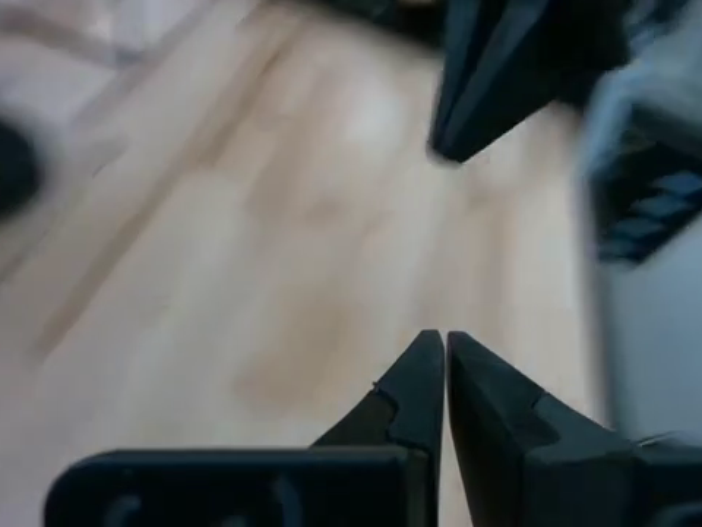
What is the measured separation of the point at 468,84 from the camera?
0.178 metres

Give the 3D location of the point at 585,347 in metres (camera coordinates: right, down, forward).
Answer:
(0.177, 0.063, 0.339)

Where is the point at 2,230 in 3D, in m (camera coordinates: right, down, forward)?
(-0.205, -0.019, 0.302)

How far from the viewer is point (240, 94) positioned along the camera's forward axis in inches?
17.05

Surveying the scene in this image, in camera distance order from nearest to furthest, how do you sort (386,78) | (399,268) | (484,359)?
(484,359) → (399,268) → (386,78)

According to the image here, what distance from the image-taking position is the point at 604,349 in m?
0.344

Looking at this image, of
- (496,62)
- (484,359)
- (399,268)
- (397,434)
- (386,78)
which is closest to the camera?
(397,434)

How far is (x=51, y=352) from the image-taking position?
0.869 feet

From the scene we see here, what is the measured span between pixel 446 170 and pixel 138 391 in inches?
12.04

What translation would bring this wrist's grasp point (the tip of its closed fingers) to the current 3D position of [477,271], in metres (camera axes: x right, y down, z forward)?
(0.078, -0.014, 0.257)

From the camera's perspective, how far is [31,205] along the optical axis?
0.317m

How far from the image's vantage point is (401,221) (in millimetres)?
381

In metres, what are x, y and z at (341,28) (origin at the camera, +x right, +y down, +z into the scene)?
(-0.010, -0.270, 0.548)

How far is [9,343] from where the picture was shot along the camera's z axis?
0.864 ft

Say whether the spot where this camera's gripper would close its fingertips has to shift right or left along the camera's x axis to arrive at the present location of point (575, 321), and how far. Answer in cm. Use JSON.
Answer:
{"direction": "right", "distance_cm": 15.3}

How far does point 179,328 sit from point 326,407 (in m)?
0.098

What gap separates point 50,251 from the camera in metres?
0.300

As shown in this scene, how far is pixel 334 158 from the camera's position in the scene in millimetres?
410

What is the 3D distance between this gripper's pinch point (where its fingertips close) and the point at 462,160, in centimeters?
10.3

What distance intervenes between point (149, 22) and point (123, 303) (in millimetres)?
311

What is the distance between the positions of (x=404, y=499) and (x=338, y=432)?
2.8 centimetres

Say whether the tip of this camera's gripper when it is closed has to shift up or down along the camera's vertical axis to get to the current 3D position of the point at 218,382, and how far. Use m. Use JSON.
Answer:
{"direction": "down", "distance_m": 0.047}

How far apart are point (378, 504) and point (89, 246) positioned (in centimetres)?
31.8

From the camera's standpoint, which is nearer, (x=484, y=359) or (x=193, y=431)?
(x=484, y=359)

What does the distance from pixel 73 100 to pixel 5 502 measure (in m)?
0.284

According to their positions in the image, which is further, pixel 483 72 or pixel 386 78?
pixel 386 78

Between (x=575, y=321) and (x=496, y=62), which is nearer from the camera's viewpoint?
(x=496, y=62)
